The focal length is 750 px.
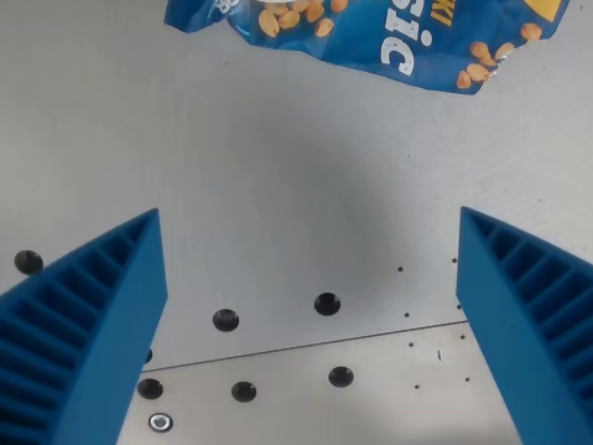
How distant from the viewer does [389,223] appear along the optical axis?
48.4 cm

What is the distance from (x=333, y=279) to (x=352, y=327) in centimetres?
4.1

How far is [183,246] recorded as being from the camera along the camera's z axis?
49.1 cm

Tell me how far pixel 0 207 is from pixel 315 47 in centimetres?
22.4

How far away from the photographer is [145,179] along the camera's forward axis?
0.472m

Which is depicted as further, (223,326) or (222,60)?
(223,326)

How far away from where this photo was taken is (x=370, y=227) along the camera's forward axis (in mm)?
486

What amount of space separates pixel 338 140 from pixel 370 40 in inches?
2.67

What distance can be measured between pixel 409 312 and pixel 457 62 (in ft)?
0.596

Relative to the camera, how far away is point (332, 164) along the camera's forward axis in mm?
467

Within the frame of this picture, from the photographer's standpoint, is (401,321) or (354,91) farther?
(401,321)

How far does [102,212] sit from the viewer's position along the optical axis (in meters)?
0.482

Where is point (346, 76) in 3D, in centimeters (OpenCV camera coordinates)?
(2.9, -8.7, 44.4)

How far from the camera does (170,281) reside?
0.502 meters

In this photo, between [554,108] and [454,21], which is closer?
[454,21]

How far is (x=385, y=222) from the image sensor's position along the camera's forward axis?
0.484 meters

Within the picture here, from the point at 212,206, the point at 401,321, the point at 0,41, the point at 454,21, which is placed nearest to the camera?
the point at 454,21

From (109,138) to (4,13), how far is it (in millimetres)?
89

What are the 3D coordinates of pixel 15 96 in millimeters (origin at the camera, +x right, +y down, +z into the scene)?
(-166, -75, 450)

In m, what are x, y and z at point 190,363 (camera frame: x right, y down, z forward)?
(-0.075, 0.100, 0.531)

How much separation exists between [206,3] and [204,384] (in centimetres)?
27.4

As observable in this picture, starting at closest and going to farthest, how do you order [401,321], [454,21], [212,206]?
[454,21]
[212,206]
[401,321]

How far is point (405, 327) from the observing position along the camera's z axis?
51.8cm
